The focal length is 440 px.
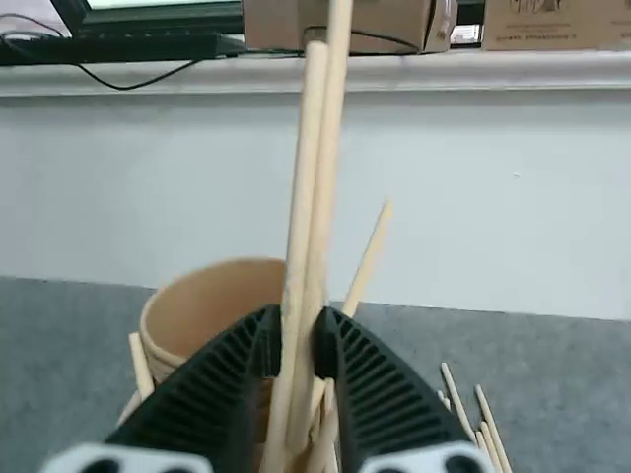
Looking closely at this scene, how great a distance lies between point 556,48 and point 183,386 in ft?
1.46

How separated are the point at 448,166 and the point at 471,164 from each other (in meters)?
0.02

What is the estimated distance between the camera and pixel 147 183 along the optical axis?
1.665 ft

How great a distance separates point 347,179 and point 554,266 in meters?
0.23

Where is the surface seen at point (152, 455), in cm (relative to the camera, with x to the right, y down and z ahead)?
(-2.8, 3.5, 7.2)

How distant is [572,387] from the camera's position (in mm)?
384

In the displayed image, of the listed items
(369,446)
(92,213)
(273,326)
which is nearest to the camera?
(369,446)

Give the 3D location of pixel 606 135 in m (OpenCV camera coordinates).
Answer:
(0.249, -0.091, 0.398)

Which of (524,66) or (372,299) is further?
(372,299)

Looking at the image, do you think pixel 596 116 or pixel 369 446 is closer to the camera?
pixel 369 446

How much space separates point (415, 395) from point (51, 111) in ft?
1.79

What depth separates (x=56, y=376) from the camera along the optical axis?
41.5 cm

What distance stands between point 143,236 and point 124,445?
498mm

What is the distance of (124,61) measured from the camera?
1.440 ft

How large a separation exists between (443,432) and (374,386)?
18 mm

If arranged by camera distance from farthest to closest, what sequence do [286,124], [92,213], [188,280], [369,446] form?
[92,213], [286,124], [188,280], [369,446]

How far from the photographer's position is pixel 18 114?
0.50m

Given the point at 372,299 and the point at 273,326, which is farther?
the point at 372,299

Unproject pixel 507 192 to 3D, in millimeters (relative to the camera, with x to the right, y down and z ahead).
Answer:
(175, -43, 434)

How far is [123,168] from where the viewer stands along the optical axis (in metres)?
0.51

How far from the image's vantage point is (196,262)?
1.757ft

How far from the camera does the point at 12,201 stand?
553 mm

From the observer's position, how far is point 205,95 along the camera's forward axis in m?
0.45
